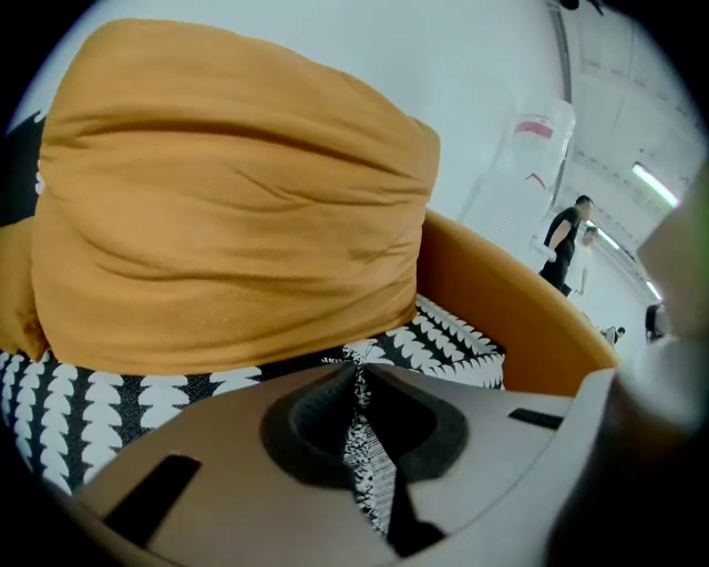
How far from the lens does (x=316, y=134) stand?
3.92 inches

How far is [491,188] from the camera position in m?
0.521

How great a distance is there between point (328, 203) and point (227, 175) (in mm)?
74

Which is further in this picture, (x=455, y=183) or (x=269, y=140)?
(x=455, y=183)

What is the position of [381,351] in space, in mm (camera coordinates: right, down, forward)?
(34, 88, 194)

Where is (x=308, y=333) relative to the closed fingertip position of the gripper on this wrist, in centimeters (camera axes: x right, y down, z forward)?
(-4.8, -0.6, 3.2)

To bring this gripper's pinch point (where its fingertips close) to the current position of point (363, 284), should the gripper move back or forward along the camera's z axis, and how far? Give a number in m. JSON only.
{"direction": "forward", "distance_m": 0.056}

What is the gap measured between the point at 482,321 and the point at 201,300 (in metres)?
0.381

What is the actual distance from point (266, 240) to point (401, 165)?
0.498 feet

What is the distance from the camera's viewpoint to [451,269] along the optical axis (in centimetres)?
30.5

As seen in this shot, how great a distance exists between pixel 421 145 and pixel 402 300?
206mm

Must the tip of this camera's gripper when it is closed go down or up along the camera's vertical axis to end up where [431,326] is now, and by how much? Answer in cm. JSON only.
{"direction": "down", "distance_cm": 2.6}

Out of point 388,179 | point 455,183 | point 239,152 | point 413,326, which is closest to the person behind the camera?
point 239,152

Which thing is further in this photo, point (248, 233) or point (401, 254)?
point (401, 254)

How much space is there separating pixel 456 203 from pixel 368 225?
668 millimetres

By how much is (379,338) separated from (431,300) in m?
0.194

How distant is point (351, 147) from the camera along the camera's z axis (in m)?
0.117

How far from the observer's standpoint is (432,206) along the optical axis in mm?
548

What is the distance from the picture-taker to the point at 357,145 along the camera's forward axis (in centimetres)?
11.9

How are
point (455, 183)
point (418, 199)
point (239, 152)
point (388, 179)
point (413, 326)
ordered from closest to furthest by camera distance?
point (239, 152), point (388, 179), point (418, 199), point (413, 326), point (455, 183)

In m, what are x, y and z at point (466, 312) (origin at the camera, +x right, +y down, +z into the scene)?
(0.217, 0.063, 0.283)

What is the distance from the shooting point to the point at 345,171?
0.400 ft

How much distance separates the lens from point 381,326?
0.685 ft

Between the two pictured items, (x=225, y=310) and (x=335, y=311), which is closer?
(x=225, y=310)

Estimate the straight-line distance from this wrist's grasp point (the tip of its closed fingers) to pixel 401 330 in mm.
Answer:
137

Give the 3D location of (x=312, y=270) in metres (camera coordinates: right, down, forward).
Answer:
(-0.032, -0.008, 0.129)

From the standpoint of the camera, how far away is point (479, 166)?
518 mm
